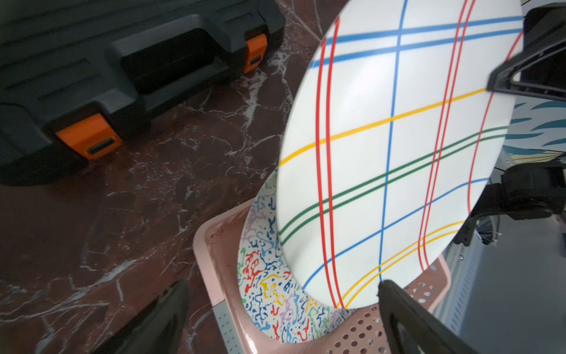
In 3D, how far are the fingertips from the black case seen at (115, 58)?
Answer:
25.5 cm
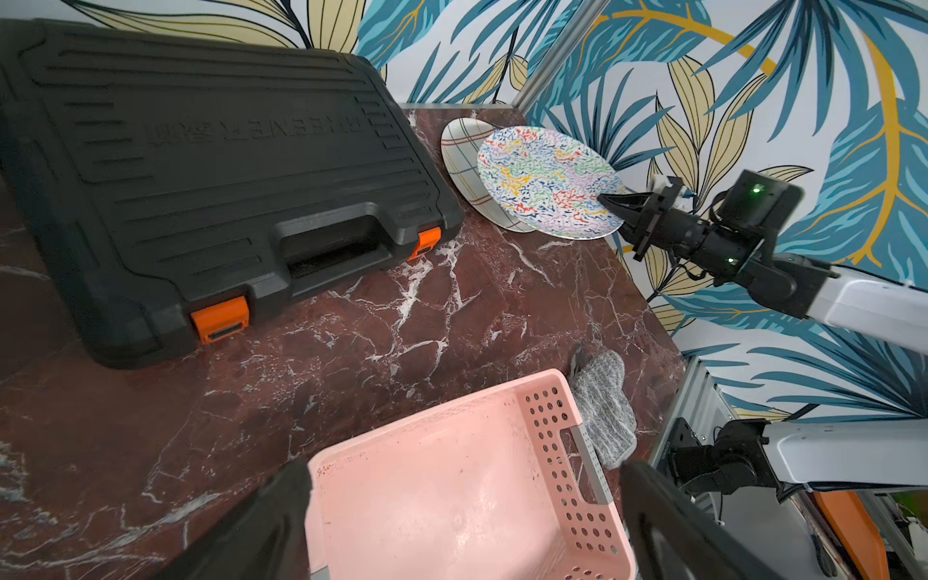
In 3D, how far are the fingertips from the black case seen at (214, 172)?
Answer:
32.4 cm
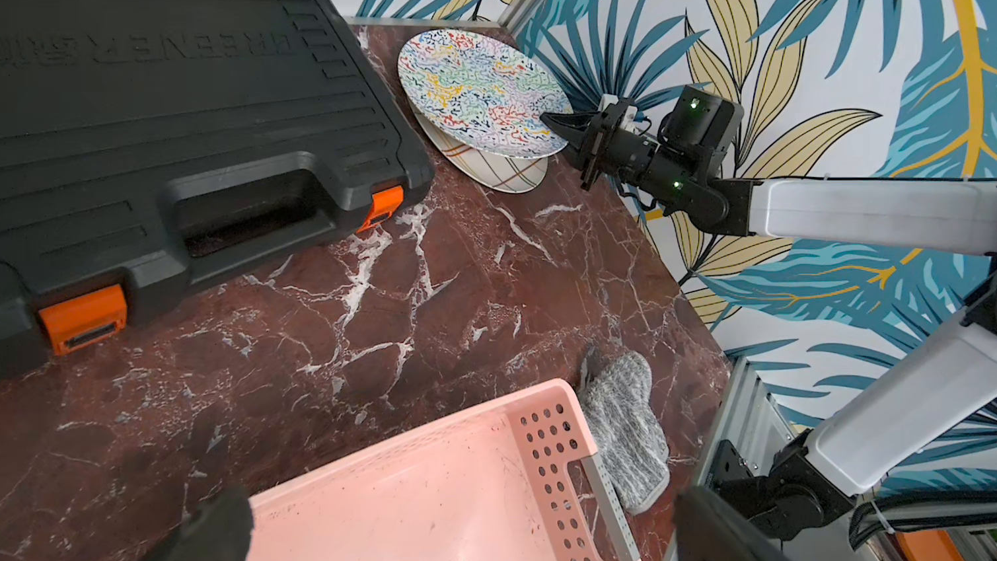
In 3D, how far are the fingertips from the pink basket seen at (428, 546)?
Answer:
30.5 cm
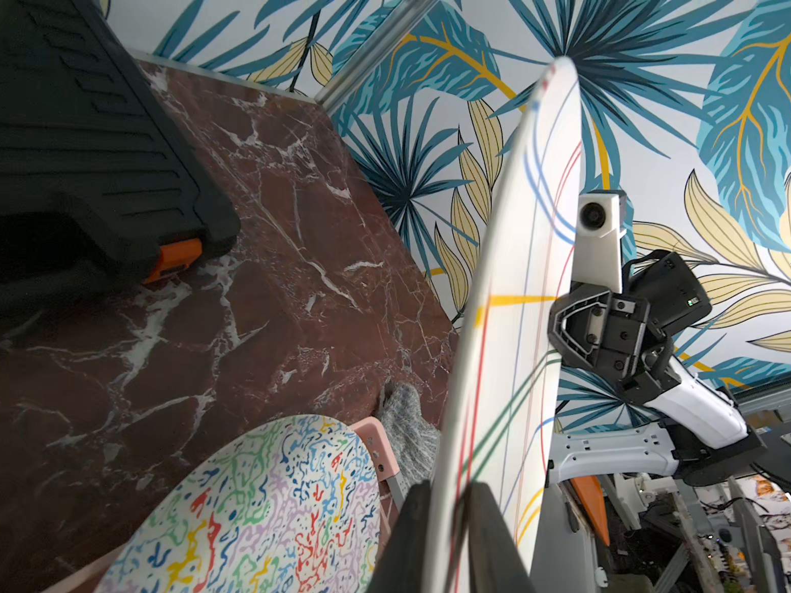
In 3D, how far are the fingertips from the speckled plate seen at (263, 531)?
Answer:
24.1 cm
